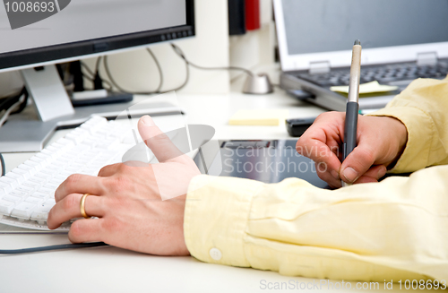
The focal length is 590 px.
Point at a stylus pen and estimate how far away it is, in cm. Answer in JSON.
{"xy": [353, 102], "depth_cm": 62.0}
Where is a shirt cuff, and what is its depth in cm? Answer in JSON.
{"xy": [219, 221], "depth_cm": 50.7}
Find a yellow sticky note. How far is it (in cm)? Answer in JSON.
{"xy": [366, 88], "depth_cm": 82.9}
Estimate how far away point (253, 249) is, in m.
0.500
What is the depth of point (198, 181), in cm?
52.6
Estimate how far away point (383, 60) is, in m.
0.999
